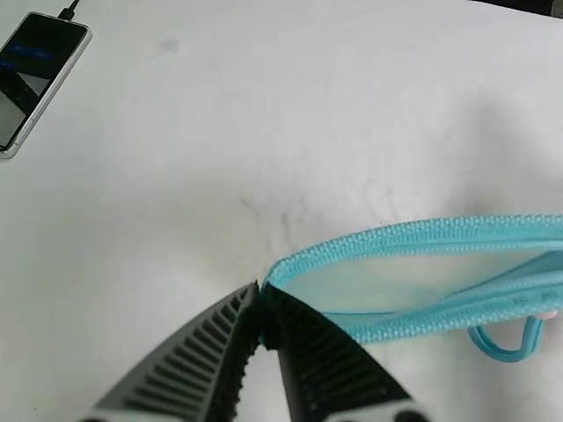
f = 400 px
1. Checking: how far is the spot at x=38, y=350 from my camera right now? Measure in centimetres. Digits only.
29.2
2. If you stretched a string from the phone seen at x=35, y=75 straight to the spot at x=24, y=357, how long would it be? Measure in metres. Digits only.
0.215
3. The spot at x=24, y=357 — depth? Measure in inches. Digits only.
11.4
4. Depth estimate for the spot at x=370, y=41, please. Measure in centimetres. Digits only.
32.2
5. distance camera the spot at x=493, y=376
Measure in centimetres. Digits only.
26.5
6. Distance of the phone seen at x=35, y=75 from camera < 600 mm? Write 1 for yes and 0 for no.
1
